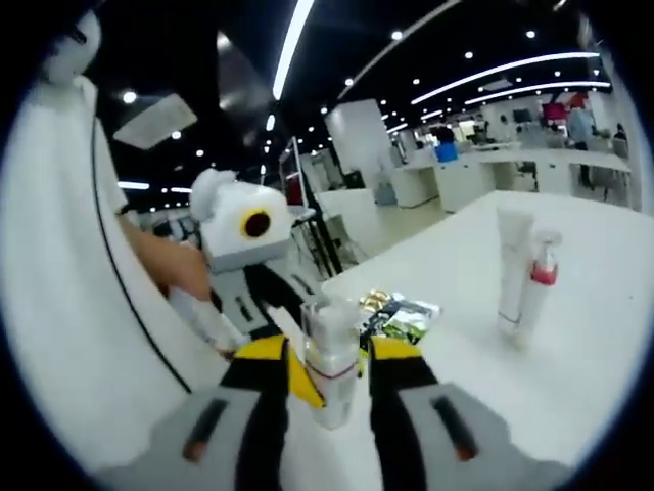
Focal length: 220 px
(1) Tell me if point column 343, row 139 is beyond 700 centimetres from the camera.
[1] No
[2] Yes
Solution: [1] No
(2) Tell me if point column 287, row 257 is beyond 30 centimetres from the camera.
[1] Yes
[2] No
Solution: [2] No
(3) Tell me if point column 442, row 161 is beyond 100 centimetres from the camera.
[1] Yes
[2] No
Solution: [1] Yes
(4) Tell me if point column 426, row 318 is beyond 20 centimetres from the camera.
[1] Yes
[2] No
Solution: [1] Yes
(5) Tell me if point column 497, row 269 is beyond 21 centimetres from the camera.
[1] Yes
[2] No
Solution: [1] Yes
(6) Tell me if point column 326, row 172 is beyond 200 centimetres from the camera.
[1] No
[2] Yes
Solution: [2] Yes
